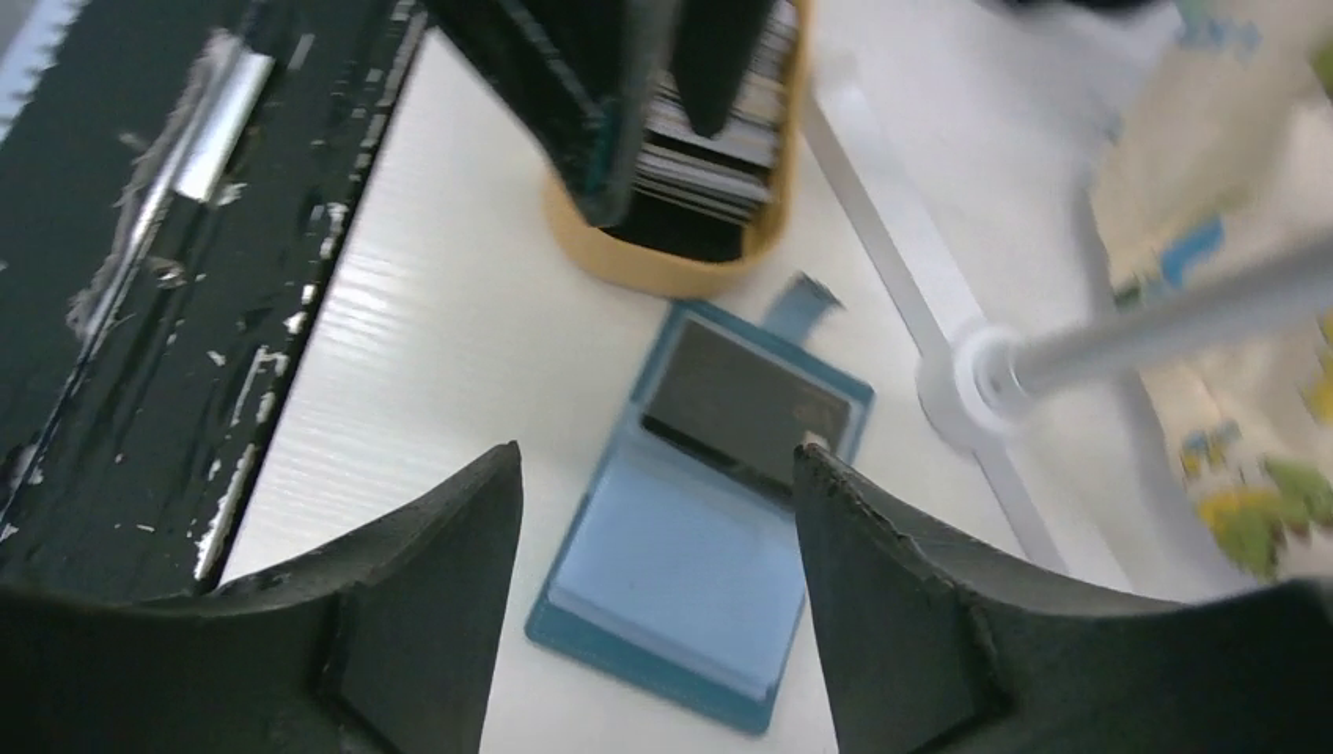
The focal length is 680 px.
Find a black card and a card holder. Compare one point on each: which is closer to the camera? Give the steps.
Black card: pixel (738, 409), depth: about 29.4 cm
Card holder: pixel (668, 605), depth: about 26.3 cm
Compare the depths: 26.3 < 29.4
Closer to the camera: card holder
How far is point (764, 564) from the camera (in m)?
0.279
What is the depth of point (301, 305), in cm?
26.1
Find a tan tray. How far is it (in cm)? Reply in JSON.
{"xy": [631, 266], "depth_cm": 28.1}
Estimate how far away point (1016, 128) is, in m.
0.397
